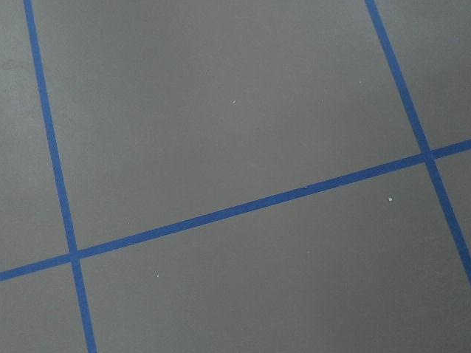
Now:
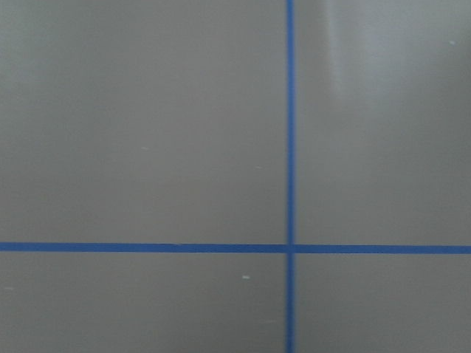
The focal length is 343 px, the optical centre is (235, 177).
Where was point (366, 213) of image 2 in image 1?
out of view
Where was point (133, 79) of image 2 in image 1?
[258, 34]
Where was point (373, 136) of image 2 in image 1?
out of view
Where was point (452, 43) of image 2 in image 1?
out of view
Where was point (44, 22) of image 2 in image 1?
[156, 12]
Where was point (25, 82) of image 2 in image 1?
[161, 74]
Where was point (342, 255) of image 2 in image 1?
out of view
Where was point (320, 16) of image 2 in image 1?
out of view
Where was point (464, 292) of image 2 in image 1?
out of view
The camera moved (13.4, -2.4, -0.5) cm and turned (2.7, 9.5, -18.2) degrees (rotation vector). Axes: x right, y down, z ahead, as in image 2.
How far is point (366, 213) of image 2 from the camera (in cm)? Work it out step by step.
Same point in image 1: out of view, so can't triangulate
Depth by eye ≈ 42.4 cm
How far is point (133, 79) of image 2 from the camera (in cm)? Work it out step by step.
Same point in image 1: (258, 34)
Lens distortion: small
With the camera's turn undone = (258, 34) rotated by (-2.7, -9.5, 18.2) degrees = (242, 58)
Disparity in x = 242 − 133 = 109 px
Pixels from centre = 242 − 235 = 7 px
Depth = (focal length × move right − pixels from centre × move ahead) / disparity = (343 × 13.4 − 7 × (-0.5)) / 109 = (4596.2 − (-3.5)) / 109 = 4599.7 / 109 = 42.2 cm
